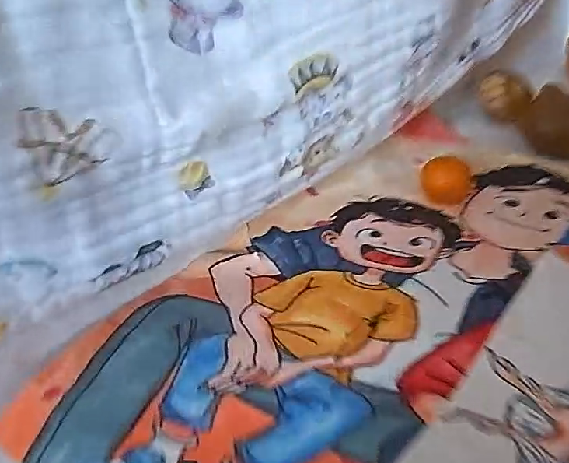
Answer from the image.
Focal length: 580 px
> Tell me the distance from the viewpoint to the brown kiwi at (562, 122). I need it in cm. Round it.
Approximately 39 cm.
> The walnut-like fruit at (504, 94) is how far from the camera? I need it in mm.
Approximately 446 mm.
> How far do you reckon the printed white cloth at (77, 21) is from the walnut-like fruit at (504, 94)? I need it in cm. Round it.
Approximately 37 cm.
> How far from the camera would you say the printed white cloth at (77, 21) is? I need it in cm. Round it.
Approximately 18 cm.
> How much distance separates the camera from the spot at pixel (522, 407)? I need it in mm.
Approximately 208 mm.
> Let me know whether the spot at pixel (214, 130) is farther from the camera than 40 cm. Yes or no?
No.
